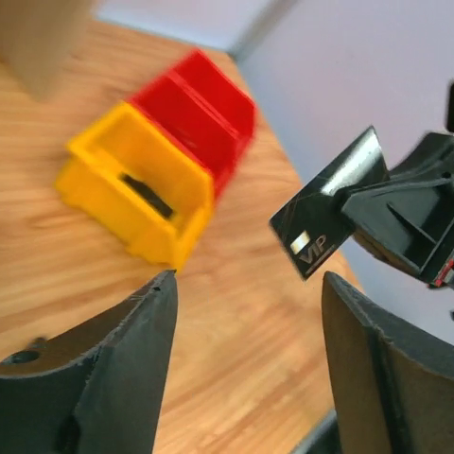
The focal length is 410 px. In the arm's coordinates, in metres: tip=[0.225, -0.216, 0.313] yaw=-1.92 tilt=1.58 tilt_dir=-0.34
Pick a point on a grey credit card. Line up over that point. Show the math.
Grey credit card: pixel (310, 226)
Where the gripper would land: (28, 437)
Error right in the image ≈ 0.059 m
Error up in the image ≈ 0.071 m
Image right, in the arm's axes = (cos(yaw), sin(yaw)) = (cos(-1.92), sin(-1.92)) = (-0.342, -0.940)
Image up, in the arm's axes = (-sin(yaw), cos(yaw)) = (0.940, -0.342)
Move = error right * image right + error up * image up = 0.059 * (-0.342, -0.940) + 0.071 * (0.940, -0.342) = (0.047, -0.080) m
New position = tip + move = (0.225, -0.216) + (0.047, -0.080) = (0.272, -0.296) m
Distance to move = sqrt(0.047^2 + (-0.080)^2) = 0.093 m
Lined up already (within 0.02 m)? 0.093 >= 0.02, so no
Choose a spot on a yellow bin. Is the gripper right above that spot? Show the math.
Yellow bin: pixel (157, 222)
Where the gripper would land: (28, 437)
Error right in the image ≈ 0.045 m
Error up in the image ≈ 0.205 m
Image right, in the arm's axes = (cos(yaw), sin(yaw)) = (cos(-1.92), sin(-1.92)) = (-0.342, -0.940)
Image up, in the arm's axes = (-sin(yaw), cos(yaw)) = (0.940, -0.342)
Move = error right * image right + error up * image up = 0.045 * (-0.342, -0.940) + 0.205 * (0.940, -0.342) = (0.177, -0.112) m
New position = tip + move = (0.225, -0.216) + (0.177, -0.112) = (0.402, -0.328) m
Distance to move = sqrt(0.177^2 + (-0.112)^2) = 0.209 m
Lined up (within 0.02 m)? 0.209 >= 0.02, so no
